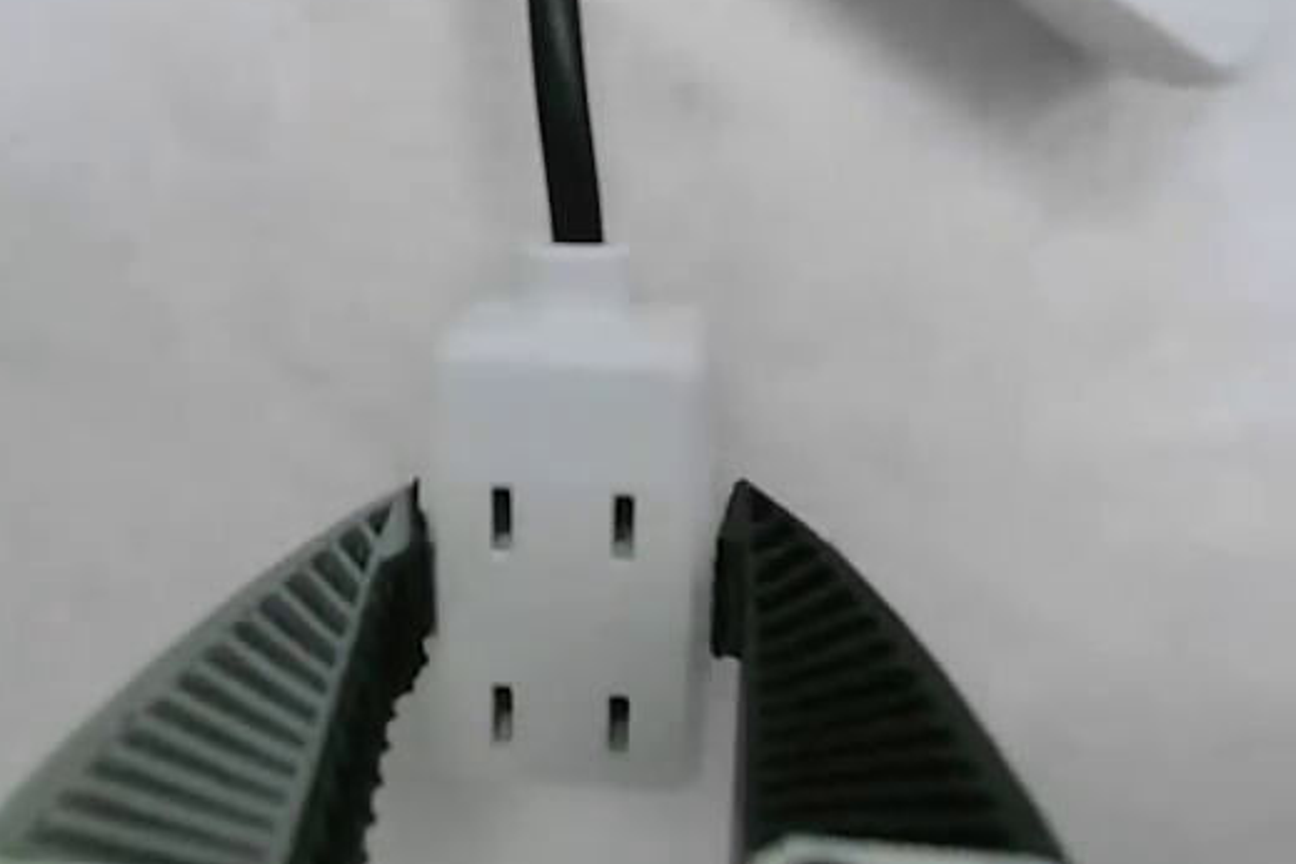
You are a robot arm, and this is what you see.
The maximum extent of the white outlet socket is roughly 5.5 centimeters.
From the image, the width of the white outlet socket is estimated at 2.9 centimeters.
